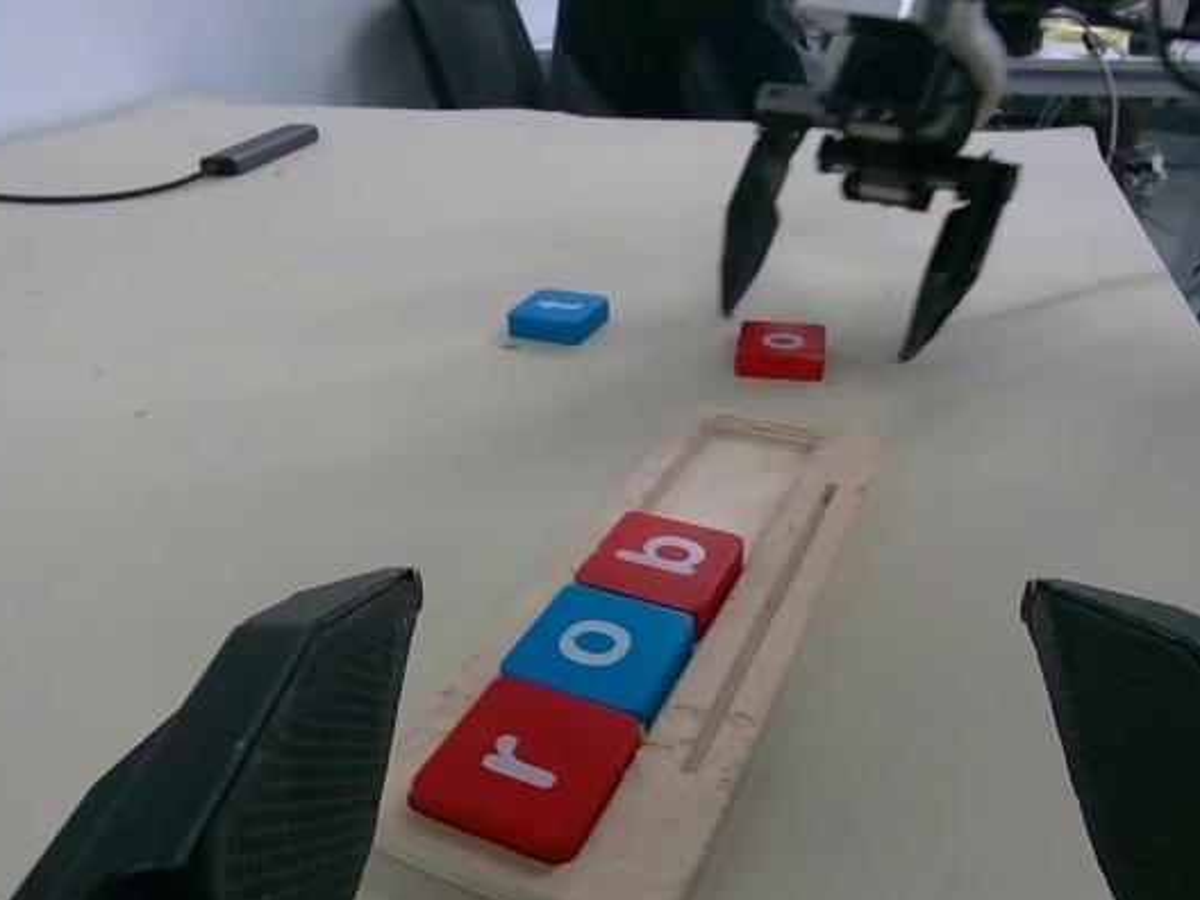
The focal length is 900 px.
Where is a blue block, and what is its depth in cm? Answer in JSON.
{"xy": [607, 648], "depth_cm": 18.7}
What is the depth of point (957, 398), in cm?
31.5
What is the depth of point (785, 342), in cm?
32.8
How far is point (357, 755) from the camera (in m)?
0.08
